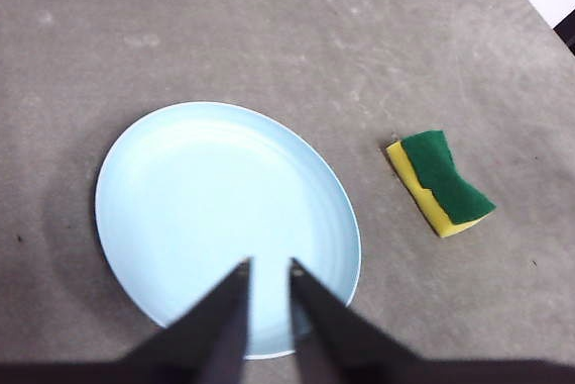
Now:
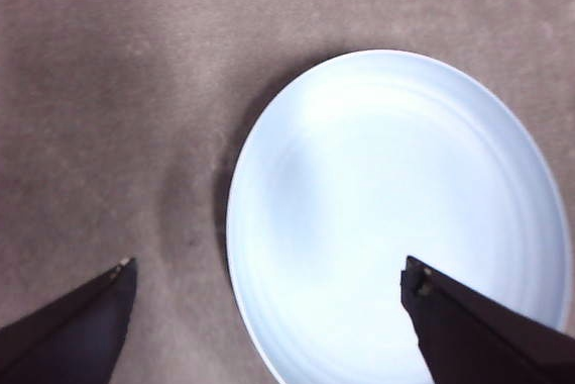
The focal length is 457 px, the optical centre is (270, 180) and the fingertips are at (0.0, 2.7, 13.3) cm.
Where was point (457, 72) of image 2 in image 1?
[276, 123]
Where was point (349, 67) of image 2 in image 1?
[190, 112]
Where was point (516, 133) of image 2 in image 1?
[321, 165]
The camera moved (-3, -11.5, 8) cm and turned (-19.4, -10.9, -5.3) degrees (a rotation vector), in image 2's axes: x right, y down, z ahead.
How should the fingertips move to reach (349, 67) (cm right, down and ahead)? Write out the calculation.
Match in image 1: (190, 112)
Lens distortion: small
Without the rotation = (190, 112) rotated by (19.4, 10.9, 5.3) degrees = (289, -63)
Disparity in y = -63 - 67 = -130 px
Pixels from centre = -63 - 180 = -243 px
Depth = (focal length * move down - pixels from centre * move ahead) / disparity = (457 * (-11.5) - (-243) * 8) / (-130) = (-5255.5 - (-1944)) / (-130) = -3311.5 / (-130) = 25.5 cm
Right of the camera = (x - centre x) * depth / focal length = (349 - 270) * 25.5 / 457 = 4.4 cm
Down from the camera = (y - centre y) * depth / focal length = (67 - 180) * 25.5 / 457 = -6.3 cm
From the fingertips = (right, down, depth) - fingertips = (4.4, -6.3, 25.5) - (0.0, 2.7, 13.3) = (4.4, -9.0, 12.2) cm
Between the fingers? no
